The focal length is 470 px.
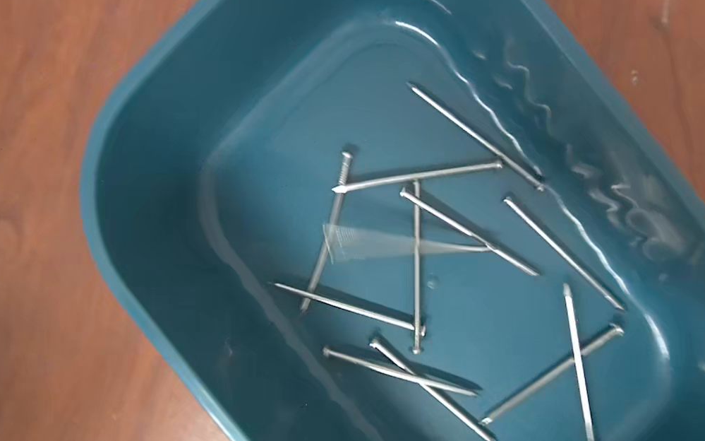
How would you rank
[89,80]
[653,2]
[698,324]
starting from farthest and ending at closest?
1. [89,80]
2. [653,2]
3. [698,324]

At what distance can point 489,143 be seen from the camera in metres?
0.213

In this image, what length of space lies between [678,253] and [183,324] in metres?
0.185

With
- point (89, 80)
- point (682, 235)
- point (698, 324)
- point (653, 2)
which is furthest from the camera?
point (89, 80)

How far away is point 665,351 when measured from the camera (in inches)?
7.94

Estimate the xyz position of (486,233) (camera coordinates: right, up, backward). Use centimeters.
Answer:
(6.2, -0.6, -21.3)

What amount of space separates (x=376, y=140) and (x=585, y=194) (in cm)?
9.4

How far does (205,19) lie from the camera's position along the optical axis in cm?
16.4

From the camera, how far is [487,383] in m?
0.213

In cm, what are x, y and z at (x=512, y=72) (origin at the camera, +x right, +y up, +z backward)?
(6.2, 5.3, -18.0)

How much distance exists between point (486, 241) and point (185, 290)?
130 millimetres

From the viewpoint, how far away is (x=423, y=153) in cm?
21.6

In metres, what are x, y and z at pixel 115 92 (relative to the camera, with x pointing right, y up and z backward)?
(-0.075, 0.038, -0.164)

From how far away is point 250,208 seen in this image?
0.224 meters

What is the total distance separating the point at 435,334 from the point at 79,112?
18.9 cm

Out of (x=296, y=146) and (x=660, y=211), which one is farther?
(x=296, y=146)

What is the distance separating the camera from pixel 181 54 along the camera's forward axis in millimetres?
168

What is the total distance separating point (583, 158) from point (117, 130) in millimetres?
166

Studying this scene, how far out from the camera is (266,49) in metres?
0.195

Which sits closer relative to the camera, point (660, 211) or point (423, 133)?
point (660, 211)

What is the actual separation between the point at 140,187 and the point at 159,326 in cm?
5.1

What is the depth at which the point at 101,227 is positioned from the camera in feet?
0.548

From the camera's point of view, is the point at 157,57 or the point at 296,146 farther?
the point at 296,146
